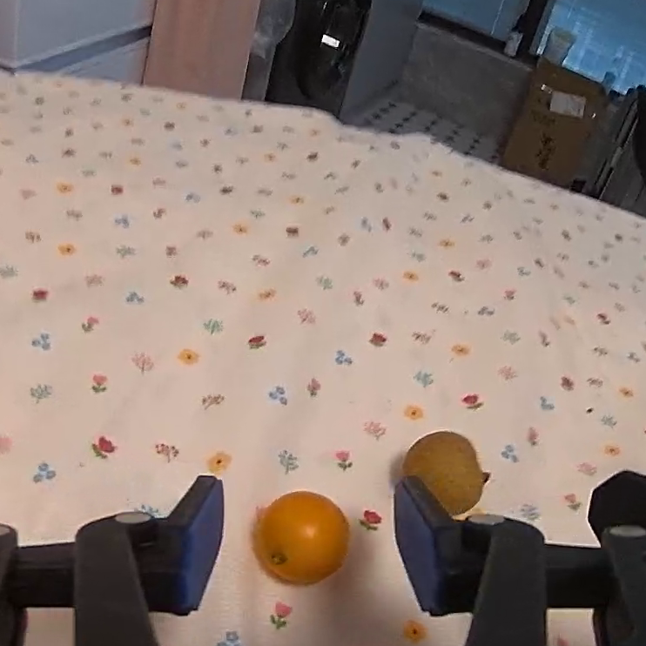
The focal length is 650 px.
Input: In a mirrored, selfie-style preview of this shot, which way from the brownish-green fruit at [441, 460] is the small orange fruit at [301, 531]: left or right?
Output: right
Input: Wiping the photo from its left edge toward its right edge, which gets reached sooner, the brownish-green fruit at [441, 460] or the small orange fruit at [301, 531]?
Output: the small orange fruit
